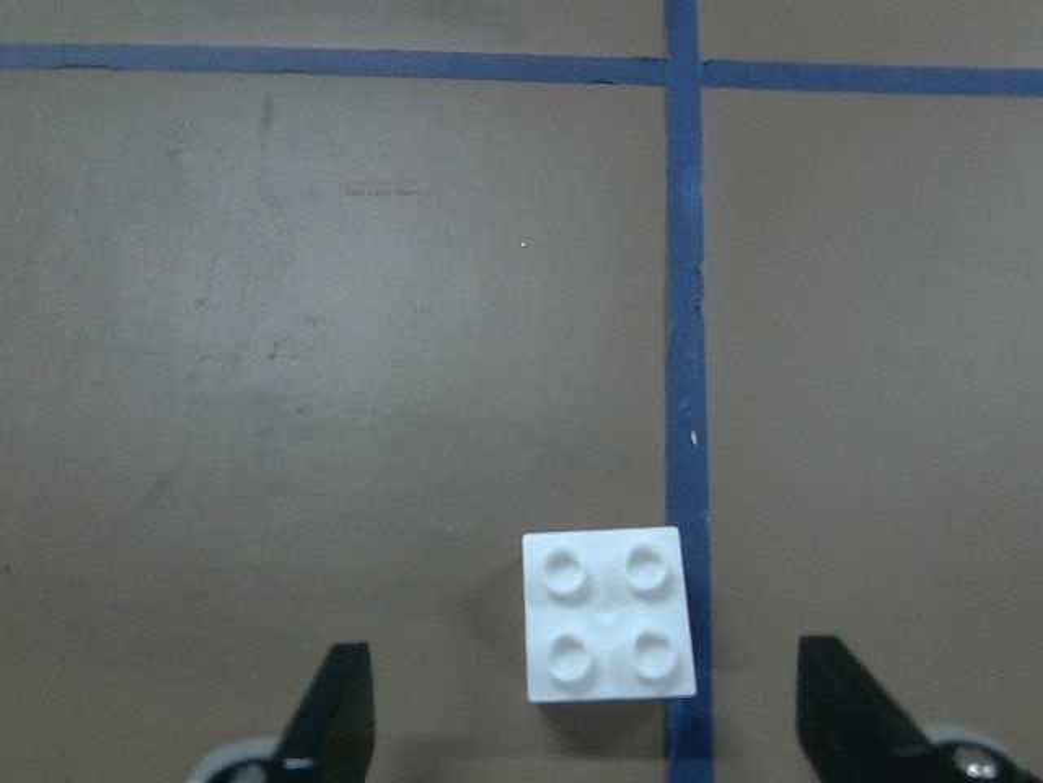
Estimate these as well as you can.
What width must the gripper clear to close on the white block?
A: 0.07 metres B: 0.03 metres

B

